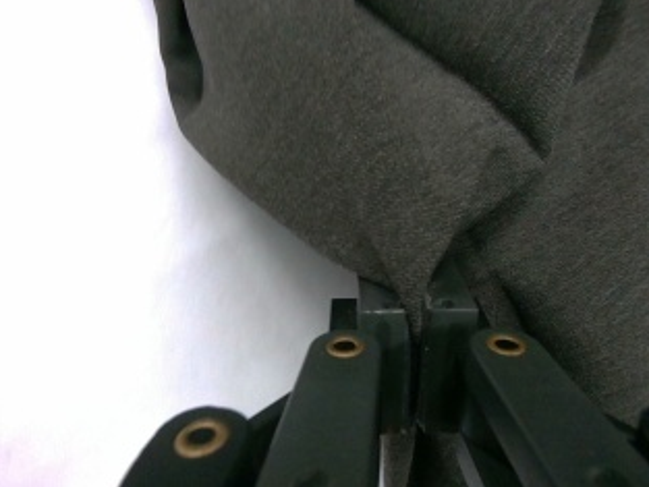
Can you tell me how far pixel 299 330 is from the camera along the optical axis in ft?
0.559

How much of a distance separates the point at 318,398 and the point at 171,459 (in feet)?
0.062

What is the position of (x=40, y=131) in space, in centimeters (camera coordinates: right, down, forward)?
(-11.2, -4.4, 18.6)

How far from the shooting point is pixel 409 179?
0.279ft

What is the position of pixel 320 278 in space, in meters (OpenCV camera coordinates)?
(-0.001, 0.014, 0.179)

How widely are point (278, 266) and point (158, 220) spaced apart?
4.9 cm

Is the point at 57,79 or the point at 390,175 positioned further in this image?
the point at 57,79

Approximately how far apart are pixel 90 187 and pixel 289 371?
10.4cm

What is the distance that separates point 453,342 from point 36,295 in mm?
147

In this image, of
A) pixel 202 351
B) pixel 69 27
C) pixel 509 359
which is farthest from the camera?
pixel 69 27

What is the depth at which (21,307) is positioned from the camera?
0.159 m

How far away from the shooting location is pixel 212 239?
17.9 centimetres

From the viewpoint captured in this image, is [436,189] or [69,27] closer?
[436,189]

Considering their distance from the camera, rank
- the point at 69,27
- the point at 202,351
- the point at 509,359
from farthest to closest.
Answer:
the point at 69,27 → the point at 202,351 → the point at 509,359

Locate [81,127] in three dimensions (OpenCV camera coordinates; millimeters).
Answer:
(-98, -47, 189)

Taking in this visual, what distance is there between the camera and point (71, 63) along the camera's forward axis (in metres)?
0.200

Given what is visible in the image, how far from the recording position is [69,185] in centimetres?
17.9

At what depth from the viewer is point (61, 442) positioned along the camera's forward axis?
0.146 metres

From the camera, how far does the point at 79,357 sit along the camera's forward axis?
0.511 feet

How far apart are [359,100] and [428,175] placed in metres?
0.019

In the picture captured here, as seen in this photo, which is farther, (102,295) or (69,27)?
(69,27)

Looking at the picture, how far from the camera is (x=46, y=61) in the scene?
19.9 centimetres

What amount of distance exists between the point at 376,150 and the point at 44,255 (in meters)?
0.138
